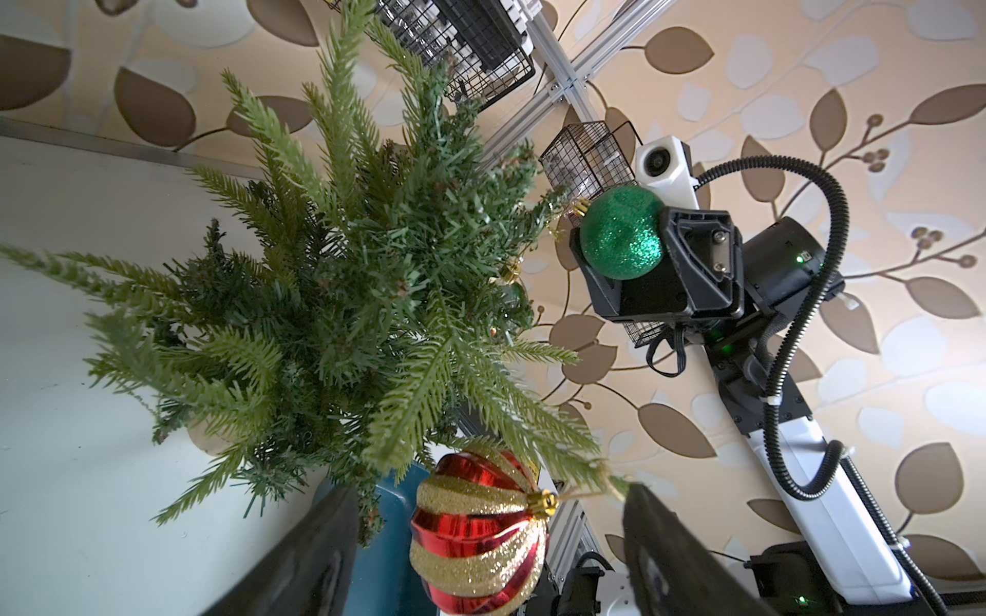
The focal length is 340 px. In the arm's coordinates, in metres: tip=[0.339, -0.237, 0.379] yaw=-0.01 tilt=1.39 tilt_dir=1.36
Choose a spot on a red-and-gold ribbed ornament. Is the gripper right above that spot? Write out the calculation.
Red-and-gold ribbed ornament: at (480, 529)
Going straight down, the gripper lands: below the image
Offset right in the image ≈ 0.053 m
Offset up in the image ≈ 0.016 m
Image right, in the arm's axes = (cos(yaw), sin(yaw)) = (cos(-0.01), sin(-0.01)) = (1.000, -0.010)
Image up, in the arm's axes = (-sin(yaw), cos(yaw)) = (0.010, 1.000)
Move = offset right * image right + offset up * image up = 0.053 * (1.000, -0.010) + 0.016 * (0.010, 1.000) = (0.053, 0.015) m
Target = tip + move = (0.339, -0.237) + (0.053, 0.015) = (0.392, -0.222) m
Distance to move = sqrt(0.053^2 + 0.015^2) = 0.055 m
Lined up (within 0.02 m)? 0.055 >= 0.02, so no
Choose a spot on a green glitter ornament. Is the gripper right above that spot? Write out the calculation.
Green glitter ornament: at (622, 233)
Going straight down, the gripper lands: below the image
Offset right in the image ≈ 0.071 m
Offset up in the image ≈ 0.164 m
Image right, in the arm's axes = (cos(yaw), sin(yaw)) = (cos(-0.01), sin(-0.01)) = (1.000, -0.010)
Image up, in the arm's axes = (-sin(yaw), cos(yaw)) = (0.010, 1.000)
Move = offset right * image right + offset up * image up = 0.071 * (1.000, -0.010) + 0.164 * (0.010, 1.000) = (0.073, 0.163) m
Target = tip + move = (0.339, -0.237) + (0.073, 0.163) = (0.412, -0.074) m
Distance to move = sqrt(0.073^2 + 0.163^2) = 0.179 m
Lined up (within 0.02 m)? 0.179 >= 0.02, so no
